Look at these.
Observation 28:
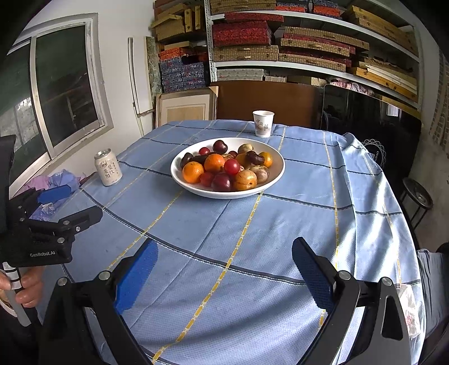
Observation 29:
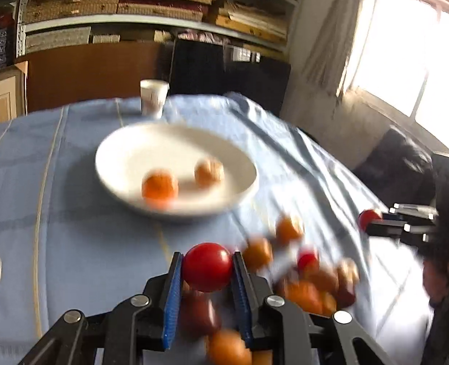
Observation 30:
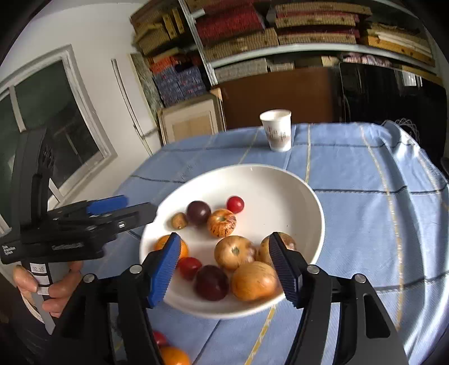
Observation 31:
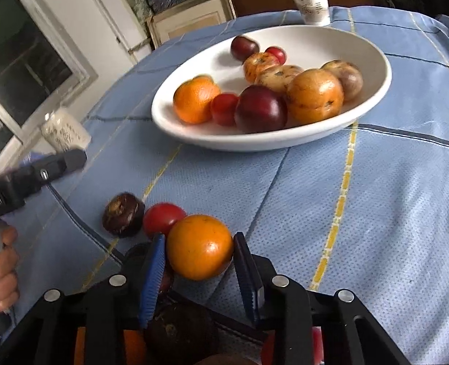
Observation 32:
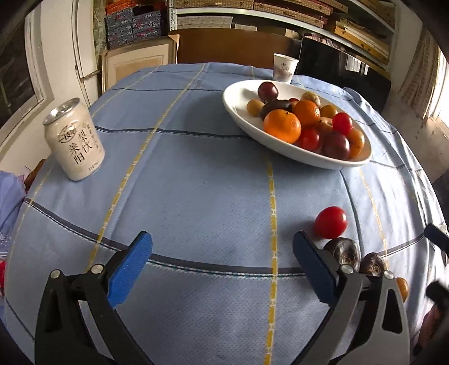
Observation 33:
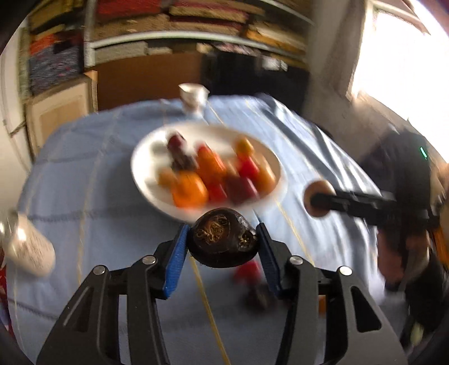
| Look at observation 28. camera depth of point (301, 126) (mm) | 1219 |
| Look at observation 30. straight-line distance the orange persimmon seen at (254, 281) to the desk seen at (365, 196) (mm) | 224 |
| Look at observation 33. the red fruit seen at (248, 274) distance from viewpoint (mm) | 171 |
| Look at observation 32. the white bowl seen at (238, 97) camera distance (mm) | 266 |
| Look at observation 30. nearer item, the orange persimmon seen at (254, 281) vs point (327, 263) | orange persimmon seen at (254, 281) |
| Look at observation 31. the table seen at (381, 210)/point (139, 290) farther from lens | table seen at (381, 210) |
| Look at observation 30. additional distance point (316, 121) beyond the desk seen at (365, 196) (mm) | 781 |
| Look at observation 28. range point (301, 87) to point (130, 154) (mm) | 1240 |
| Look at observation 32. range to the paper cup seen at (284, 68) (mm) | 369 |
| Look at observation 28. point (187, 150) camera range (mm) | 444 |
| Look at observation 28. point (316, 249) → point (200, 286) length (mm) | 183 |
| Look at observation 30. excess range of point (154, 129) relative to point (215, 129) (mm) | 216 |
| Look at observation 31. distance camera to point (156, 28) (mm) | 1236 |
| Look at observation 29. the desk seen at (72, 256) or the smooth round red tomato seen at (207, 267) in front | smooth round red tomato |
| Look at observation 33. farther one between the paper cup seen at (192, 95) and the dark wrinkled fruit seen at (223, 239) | paper cup |
